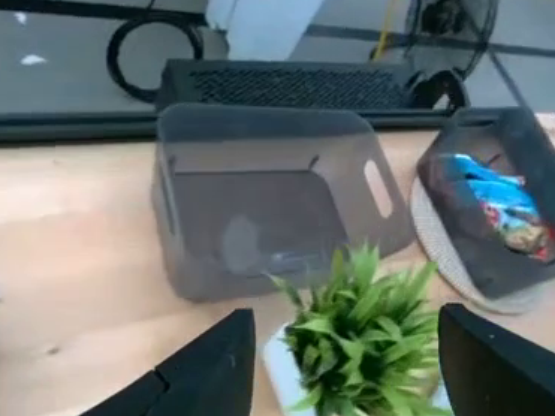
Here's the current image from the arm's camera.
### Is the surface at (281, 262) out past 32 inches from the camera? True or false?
false

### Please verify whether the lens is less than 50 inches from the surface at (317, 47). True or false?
false

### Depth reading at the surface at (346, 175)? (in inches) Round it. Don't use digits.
eighteen inches

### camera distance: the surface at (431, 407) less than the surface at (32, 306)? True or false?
true

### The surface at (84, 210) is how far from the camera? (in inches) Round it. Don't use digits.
fifteen inches

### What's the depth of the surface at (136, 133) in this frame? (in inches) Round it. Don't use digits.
seventeen inches

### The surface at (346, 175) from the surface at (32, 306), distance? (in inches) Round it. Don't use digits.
eleven inches

